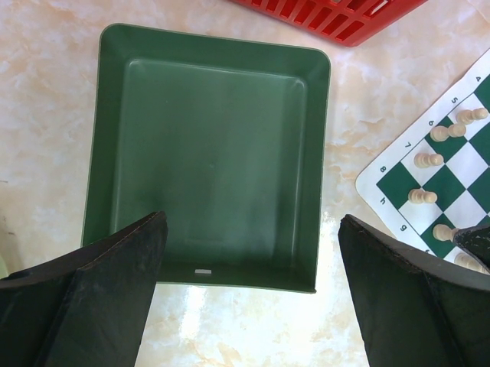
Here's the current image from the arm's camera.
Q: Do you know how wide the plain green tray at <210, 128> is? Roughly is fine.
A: Something like 18 centimetres.
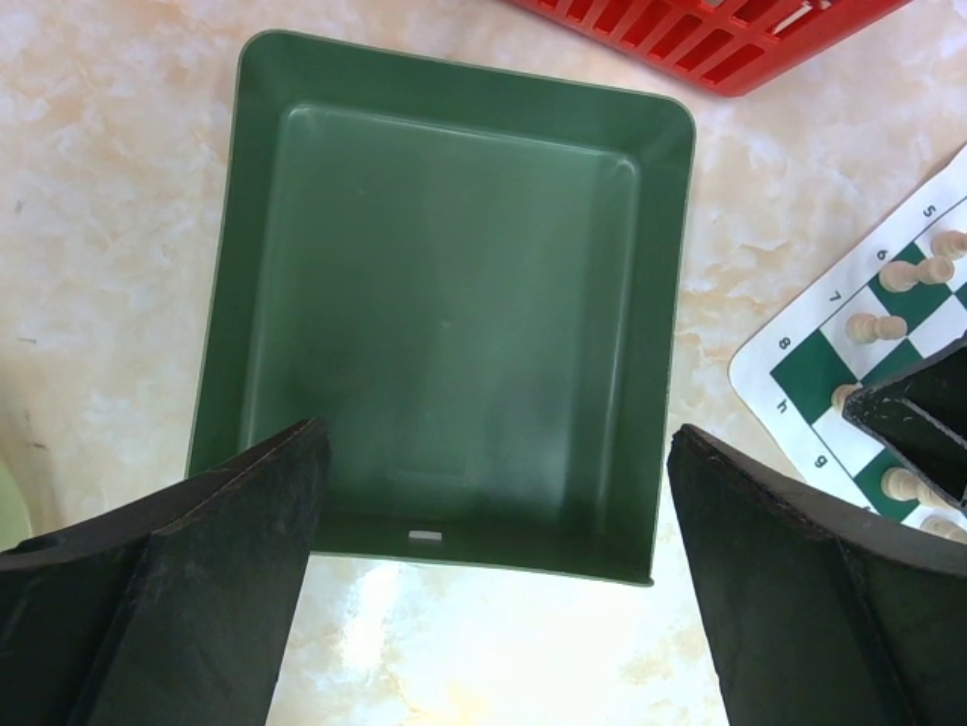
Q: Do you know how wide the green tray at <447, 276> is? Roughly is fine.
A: Something like 18 centimetres.
